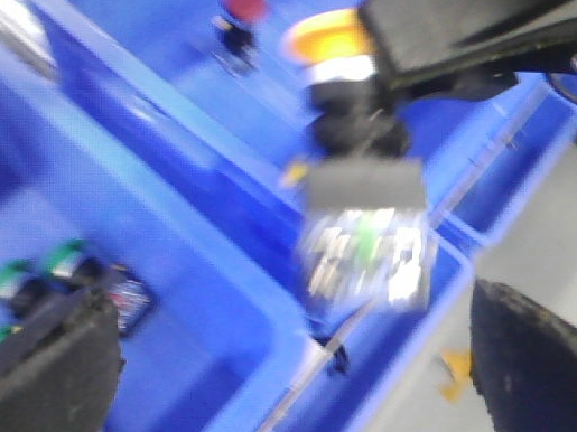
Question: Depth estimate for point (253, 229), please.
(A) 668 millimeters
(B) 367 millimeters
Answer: B

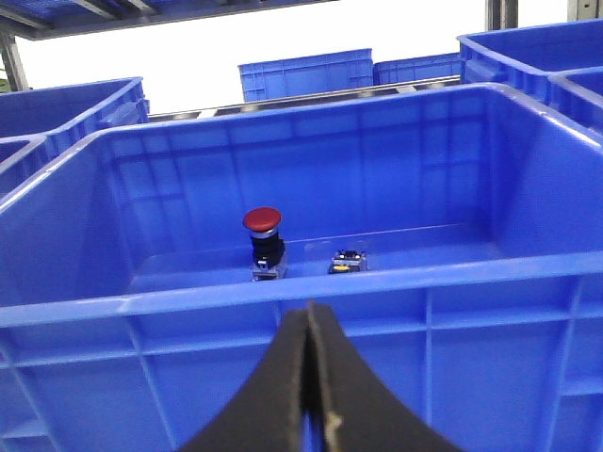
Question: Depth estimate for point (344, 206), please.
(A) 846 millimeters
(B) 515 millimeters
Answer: B

